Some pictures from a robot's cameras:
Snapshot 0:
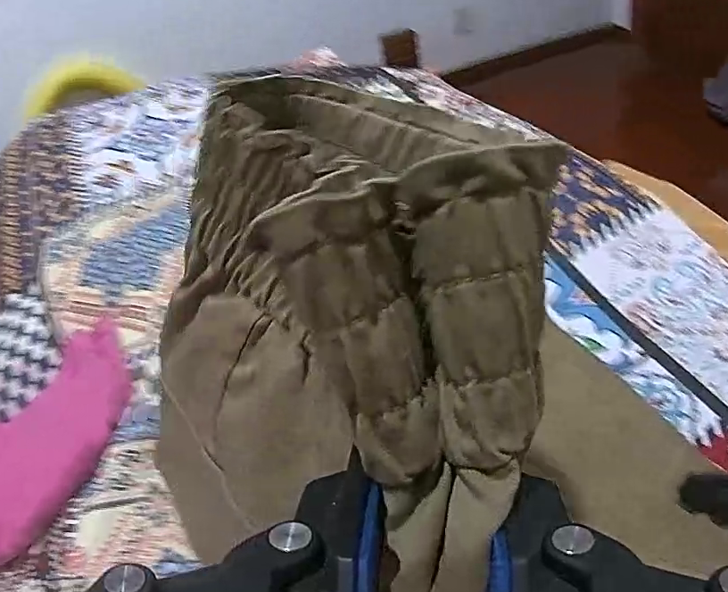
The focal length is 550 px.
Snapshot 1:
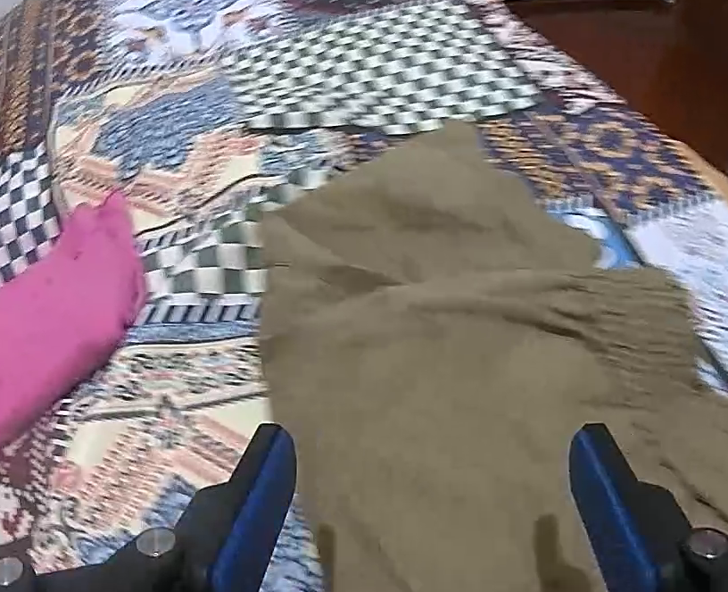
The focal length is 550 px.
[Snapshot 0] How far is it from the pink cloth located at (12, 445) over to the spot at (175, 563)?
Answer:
232 mm
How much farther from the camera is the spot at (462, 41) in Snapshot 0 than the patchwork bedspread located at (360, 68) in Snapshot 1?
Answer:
1293 mm
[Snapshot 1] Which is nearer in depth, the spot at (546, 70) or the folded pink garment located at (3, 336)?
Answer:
the folded pink garment located at (3, 336)
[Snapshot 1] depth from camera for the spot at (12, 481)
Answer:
248 mm
